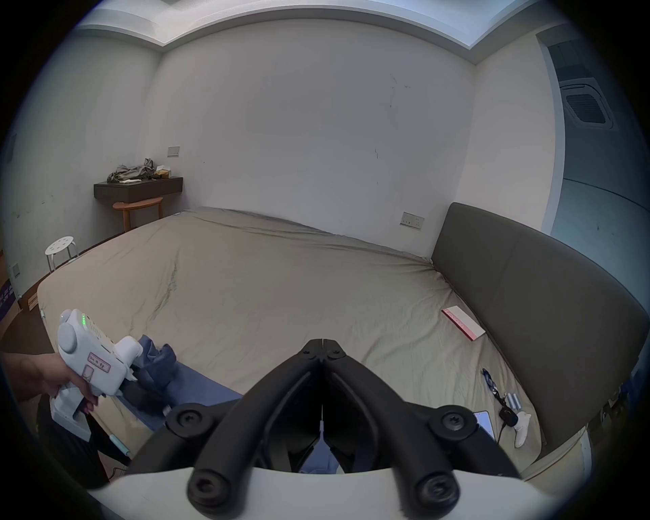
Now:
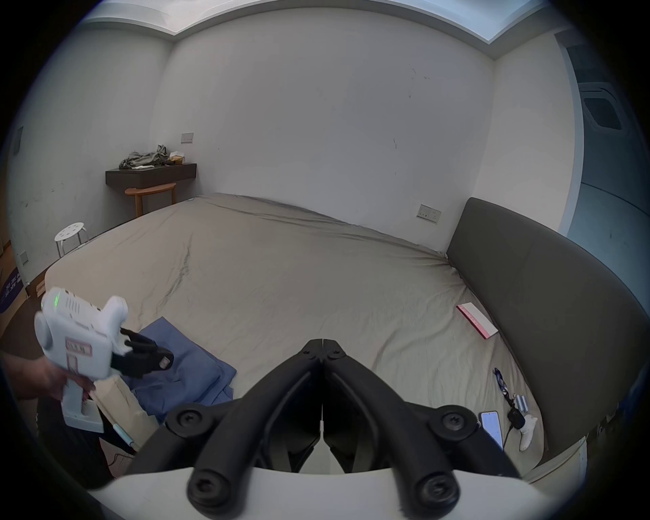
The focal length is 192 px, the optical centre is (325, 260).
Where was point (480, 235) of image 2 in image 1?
[463, 239]
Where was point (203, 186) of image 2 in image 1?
[190, 200]
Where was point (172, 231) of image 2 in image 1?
[160, 246]
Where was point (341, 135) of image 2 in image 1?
[323, 147]
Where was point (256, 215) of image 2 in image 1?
[241, 229]
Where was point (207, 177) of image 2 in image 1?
[193, 191]
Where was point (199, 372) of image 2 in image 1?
[189, 383]
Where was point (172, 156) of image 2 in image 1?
[158, 170]
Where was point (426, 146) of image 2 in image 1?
[407, 155]
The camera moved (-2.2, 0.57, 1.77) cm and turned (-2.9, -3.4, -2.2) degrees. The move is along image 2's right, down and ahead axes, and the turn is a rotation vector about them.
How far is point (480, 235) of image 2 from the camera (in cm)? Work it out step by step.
In image 1: (463, 239)
Lens distortion: too large to triangulate
Estimated depth ≈ 91.5 cm
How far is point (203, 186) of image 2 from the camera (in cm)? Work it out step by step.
In image 1: (190, 200)
Lens distortion: too large to triangulate
Estimated depth ≈ 146.8 cm
